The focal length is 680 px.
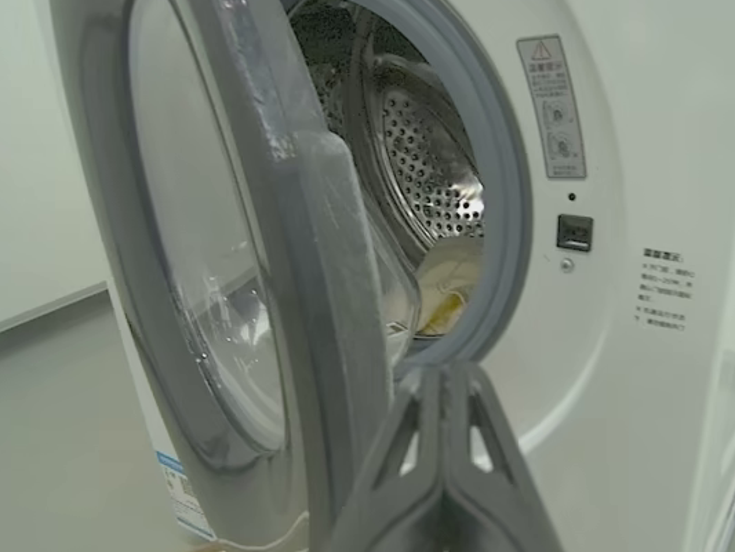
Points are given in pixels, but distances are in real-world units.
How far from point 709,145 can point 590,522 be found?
26.8 centimetres

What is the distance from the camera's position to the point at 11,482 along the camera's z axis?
101.5 centimetres

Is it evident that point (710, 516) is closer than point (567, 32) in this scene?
No

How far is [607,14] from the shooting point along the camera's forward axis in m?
0.328

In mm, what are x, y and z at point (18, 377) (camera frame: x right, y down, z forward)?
(-629, 186, 1312)

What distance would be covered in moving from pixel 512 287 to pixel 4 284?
1.163 metres

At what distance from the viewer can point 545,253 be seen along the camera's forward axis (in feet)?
1.367

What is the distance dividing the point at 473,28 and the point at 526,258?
0.142 meters

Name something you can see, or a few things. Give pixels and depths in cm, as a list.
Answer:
- steel drum [425, 158]: 80.2 cm

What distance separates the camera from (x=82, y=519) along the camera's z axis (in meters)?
0.926

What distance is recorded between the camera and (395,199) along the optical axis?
803 millimetres

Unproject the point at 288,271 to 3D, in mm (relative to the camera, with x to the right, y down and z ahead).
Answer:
(-24, -1, 220)

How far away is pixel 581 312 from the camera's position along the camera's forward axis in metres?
0.412

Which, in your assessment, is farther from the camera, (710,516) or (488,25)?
(710,516)

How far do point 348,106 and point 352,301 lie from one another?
0.612 m

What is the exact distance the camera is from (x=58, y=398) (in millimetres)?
1229

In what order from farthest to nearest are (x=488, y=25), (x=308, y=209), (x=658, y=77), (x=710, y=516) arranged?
(x=710, y=516), (x=488, y=25), (x=658, y=77), (x=308, y=209)

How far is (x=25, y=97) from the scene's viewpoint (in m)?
1.271
